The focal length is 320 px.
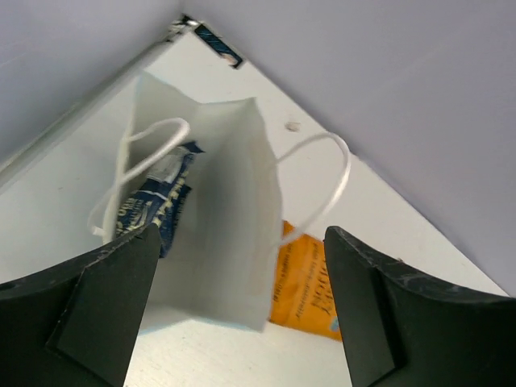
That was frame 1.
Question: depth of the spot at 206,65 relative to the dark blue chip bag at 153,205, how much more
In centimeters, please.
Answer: The spot at 206,65 is farther by 28cm.

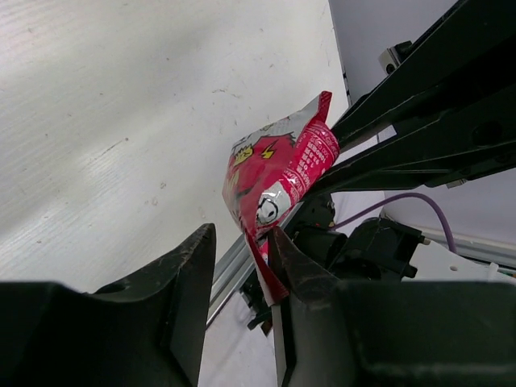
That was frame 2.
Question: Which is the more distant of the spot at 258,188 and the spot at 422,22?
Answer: The spot at 422,22.

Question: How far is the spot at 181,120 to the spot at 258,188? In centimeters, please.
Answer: Around 18cm, point to point.

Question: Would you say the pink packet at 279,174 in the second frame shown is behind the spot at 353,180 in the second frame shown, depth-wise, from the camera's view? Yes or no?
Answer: No.

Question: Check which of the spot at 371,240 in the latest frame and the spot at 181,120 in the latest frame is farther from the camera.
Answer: The more distant is the spot at 371,240 in the latest frame.

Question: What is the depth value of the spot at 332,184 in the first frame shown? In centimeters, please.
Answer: About 63cm from the camera.

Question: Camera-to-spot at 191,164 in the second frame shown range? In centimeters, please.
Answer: 28cm from the camera.

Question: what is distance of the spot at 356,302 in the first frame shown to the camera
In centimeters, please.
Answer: 10cm or so.

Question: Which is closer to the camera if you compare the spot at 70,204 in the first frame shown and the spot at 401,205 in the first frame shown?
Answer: The closer one is the spot at 70,204 in the first frame shown.

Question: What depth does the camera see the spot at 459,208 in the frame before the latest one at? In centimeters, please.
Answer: Somewhere near 64cm.

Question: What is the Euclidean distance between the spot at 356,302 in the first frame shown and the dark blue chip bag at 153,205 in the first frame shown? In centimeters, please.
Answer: They're about 25cm apart.

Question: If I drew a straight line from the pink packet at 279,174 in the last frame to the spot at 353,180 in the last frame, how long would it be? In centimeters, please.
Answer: Approximately 4cm.

